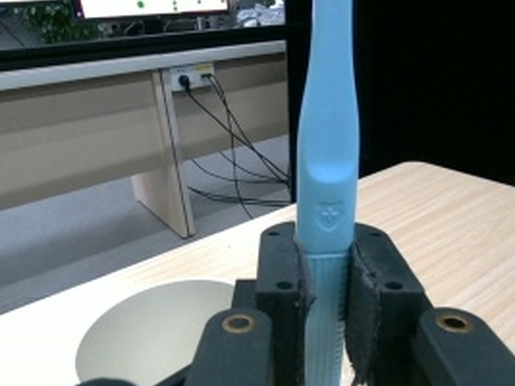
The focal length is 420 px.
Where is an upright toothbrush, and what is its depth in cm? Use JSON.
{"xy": [326, 159], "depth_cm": 8.2}
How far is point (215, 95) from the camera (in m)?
1.51
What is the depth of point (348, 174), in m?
0.08
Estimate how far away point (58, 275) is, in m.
1.52
